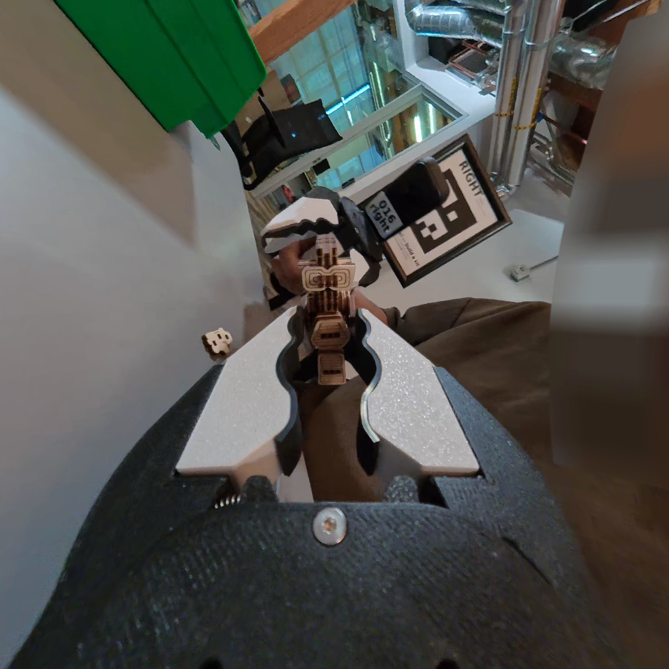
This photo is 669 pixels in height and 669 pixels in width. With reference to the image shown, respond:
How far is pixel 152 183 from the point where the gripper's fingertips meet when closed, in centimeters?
15.8

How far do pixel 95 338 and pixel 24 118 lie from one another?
10.5 centimetres

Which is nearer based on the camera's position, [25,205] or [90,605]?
[90,605]

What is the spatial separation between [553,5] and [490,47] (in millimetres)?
1518

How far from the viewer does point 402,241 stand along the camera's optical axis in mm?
727

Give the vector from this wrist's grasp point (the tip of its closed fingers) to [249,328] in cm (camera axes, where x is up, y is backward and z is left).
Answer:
(-1.0, -7.5, 6.9)

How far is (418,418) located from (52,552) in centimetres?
9.9

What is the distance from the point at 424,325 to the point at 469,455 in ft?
1.24

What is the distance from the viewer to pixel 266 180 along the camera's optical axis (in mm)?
3655

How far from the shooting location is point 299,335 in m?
0.11

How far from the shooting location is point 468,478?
62mm

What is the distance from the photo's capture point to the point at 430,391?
84 mm

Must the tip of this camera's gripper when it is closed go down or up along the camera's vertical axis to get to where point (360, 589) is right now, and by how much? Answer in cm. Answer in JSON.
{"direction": "down", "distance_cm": 5.3}

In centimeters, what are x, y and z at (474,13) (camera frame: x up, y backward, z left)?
(279.1, -243.7, -121.5)

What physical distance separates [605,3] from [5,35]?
3408mm

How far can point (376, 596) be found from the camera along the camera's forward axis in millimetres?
42

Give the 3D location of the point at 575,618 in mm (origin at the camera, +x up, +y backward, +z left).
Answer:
(-43, -42, -36)

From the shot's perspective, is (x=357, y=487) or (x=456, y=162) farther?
(x=456, y=162)

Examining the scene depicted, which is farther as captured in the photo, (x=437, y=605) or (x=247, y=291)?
(x=247, y=291)

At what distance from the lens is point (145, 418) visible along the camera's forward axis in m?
0.11

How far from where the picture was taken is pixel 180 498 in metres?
0.06

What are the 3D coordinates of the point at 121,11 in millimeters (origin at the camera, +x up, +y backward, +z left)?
(217, -189, 144)

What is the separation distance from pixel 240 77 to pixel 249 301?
0.595 ft

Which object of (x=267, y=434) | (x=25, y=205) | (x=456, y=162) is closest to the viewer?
(x=267, y=434)

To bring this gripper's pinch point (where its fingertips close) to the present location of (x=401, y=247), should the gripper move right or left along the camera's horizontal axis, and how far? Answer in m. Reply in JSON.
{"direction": "right", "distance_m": 0.173}

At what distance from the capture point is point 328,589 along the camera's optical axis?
1.69 inches

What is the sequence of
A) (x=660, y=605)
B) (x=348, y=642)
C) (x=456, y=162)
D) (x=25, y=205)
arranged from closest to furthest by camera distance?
(x=348, y=642), (x=25, y=205), (x=660, y=605), (x=456, y=162)
